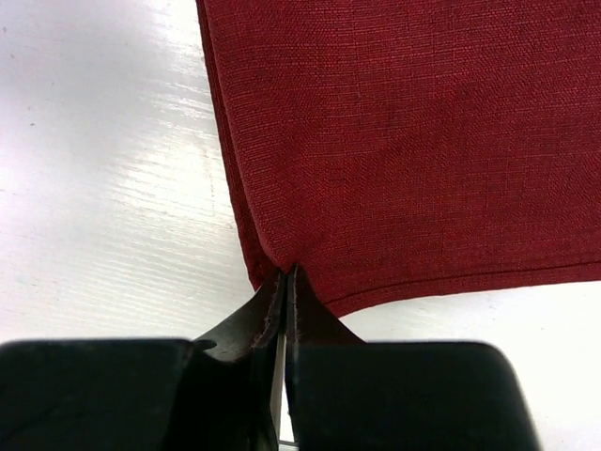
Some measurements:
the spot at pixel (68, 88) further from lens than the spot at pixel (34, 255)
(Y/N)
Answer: N
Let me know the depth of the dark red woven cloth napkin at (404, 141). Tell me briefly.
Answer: 154 millimetres from the camera.
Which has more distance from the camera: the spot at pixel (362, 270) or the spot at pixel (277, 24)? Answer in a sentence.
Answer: It's the spot at pixel (362, 270).
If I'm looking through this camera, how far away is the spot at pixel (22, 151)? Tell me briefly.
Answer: Roughly 159 millimetres.
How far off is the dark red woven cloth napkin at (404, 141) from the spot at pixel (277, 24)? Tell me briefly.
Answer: roughly 67 millimetres
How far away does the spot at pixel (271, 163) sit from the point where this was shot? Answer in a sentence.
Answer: That's 154 millimetres.
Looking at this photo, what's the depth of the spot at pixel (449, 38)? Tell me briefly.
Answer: 140 millimetres from the camera.
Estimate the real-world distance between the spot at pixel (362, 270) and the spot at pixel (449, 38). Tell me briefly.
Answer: Around 102 millimetres.
